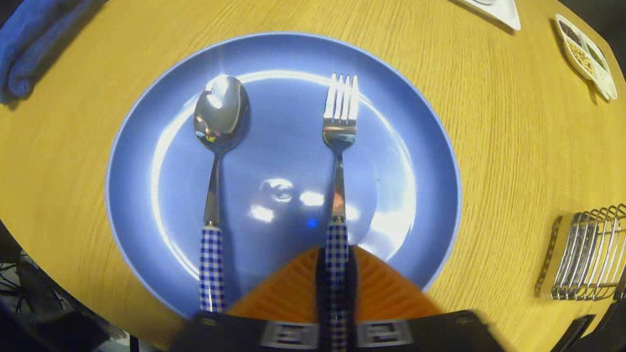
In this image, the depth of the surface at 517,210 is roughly 6.9in.
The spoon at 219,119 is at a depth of 5.9in.
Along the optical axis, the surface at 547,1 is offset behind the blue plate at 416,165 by 4.3in.
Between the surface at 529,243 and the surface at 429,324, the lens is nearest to the surface at 429,324.
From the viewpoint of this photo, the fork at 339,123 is 6.6in away.
